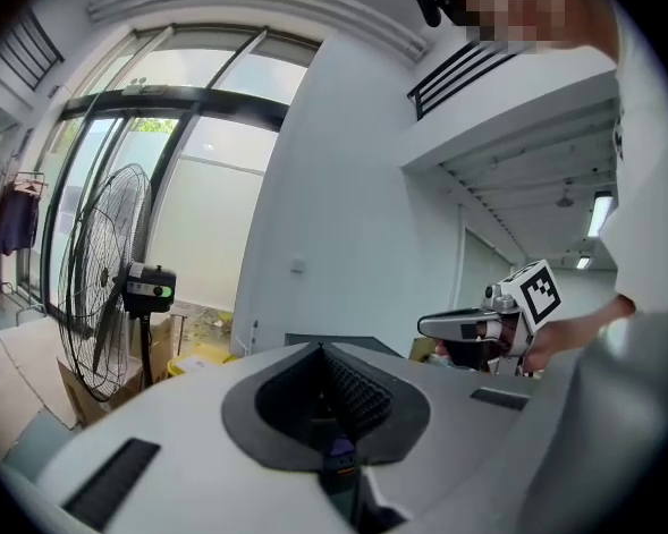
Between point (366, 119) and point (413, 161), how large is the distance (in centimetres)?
60.8

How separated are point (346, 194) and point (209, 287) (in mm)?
1328

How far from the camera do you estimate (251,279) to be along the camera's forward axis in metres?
1.041

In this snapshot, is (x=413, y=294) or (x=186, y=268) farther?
(x=413, y=294)

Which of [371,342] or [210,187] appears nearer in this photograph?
[371,342]

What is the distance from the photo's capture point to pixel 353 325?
1373mm

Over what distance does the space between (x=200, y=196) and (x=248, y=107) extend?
3.173ft

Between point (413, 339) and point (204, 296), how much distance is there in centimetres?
202.2

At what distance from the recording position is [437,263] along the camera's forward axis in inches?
70.11

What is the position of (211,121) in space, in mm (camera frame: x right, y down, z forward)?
(-1143, -1374, 1097)

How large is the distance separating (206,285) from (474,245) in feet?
11.756

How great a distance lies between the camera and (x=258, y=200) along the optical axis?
1.032 metres

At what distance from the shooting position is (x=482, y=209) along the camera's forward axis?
2122mm

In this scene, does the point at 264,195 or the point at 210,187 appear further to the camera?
the point at 210,187

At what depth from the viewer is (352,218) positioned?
1.320 metres

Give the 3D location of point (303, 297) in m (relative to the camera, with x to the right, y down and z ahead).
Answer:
(-0.215, 0.218, 1.197)

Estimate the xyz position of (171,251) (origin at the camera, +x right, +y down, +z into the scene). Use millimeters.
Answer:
(-1304, -119, 1064)

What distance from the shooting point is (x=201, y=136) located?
42.50 inches

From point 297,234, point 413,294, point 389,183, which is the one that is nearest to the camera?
point 297,234

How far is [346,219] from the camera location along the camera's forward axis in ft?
4.269

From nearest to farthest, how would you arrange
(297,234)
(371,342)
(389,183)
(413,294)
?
(371,342), (297,234), (389,183), (413,294)

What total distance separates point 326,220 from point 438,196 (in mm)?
1461

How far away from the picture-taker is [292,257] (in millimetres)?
1151
